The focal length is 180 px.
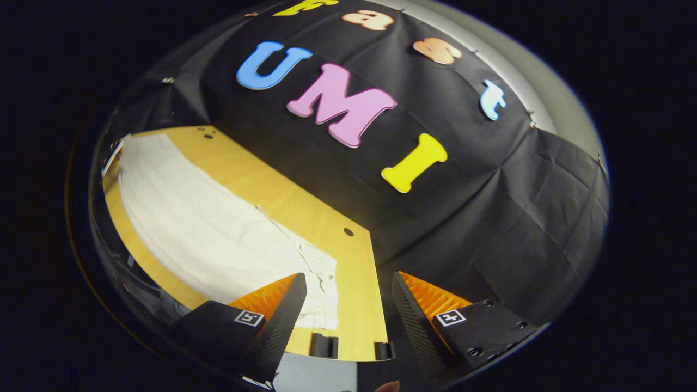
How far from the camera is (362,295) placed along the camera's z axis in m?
0.49

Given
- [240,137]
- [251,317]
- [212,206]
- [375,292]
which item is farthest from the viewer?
[240,137]

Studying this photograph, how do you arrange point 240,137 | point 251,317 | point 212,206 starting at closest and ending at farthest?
1. point 251,317
2. point 212,206
3. point 240,137

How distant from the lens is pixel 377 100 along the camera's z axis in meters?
0.60

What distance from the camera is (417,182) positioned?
81.2 centimetres

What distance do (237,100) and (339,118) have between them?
543 mm

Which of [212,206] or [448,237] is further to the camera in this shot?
[448,237]

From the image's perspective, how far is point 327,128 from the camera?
0.68 meters

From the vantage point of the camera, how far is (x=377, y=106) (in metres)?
0.62

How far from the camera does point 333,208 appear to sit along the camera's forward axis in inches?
36.91

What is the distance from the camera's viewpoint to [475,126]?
0.65 m

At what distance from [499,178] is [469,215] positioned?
0.34 metres

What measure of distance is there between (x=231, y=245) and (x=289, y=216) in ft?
0.99

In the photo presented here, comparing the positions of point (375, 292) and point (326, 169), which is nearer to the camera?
point (375, 292)

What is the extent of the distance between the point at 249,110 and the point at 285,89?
21.9 cm

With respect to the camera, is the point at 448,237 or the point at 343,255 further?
the point at 448,237

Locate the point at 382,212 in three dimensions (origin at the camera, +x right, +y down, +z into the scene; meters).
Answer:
(0.176, 0.071, 0.918)

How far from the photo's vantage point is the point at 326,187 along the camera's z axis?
0.86 metres

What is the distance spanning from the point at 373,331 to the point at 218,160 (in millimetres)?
906

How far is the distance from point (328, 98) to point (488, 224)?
1142 millimetres

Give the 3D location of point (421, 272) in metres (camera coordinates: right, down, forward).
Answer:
(0.419, 0.475, 0.875)

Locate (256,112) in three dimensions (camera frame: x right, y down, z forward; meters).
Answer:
(-0.436, -0.470, 0.640)

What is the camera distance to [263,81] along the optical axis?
536 mm
